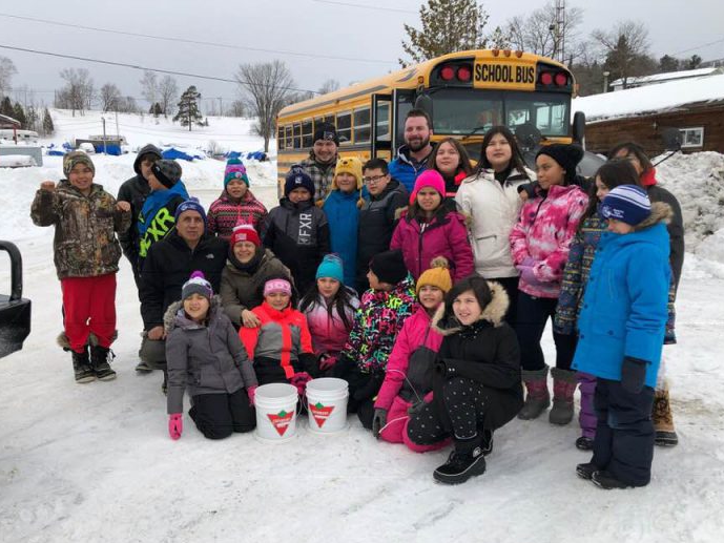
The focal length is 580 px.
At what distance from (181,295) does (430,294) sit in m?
1.78

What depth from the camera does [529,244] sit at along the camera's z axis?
3.65 m

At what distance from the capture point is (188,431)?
367cm

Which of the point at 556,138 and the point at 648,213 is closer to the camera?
the point at 648,213

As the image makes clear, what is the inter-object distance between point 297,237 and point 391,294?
3.39 feet

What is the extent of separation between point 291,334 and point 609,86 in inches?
1783

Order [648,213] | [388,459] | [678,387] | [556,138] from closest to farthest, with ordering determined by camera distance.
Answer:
[648,213], [388,459], [678,387], [556,138]

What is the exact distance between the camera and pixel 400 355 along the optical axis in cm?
357

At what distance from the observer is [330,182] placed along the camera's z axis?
5343mm

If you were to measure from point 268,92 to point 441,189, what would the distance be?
6278cm

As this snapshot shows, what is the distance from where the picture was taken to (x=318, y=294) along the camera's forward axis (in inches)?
165

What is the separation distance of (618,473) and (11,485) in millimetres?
3073

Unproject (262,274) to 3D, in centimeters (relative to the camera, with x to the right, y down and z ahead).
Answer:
(-72, 2, 418)

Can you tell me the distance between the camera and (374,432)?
3531 mm

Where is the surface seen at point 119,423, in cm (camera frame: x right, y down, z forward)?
(-158, 99, 376)

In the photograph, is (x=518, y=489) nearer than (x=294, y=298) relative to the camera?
Yes

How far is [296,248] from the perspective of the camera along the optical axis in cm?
456

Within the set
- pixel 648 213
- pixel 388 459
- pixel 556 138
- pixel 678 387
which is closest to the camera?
pixel 648 213

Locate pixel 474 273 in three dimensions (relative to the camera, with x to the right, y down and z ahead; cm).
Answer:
(74, 1, 387)

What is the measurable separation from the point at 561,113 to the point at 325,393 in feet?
19.1

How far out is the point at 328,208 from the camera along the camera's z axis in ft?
15.4

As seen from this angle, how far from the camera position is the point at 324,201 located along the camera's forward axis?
4.94 m

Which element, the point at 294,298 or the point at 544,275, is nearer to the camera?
the point at 544,275
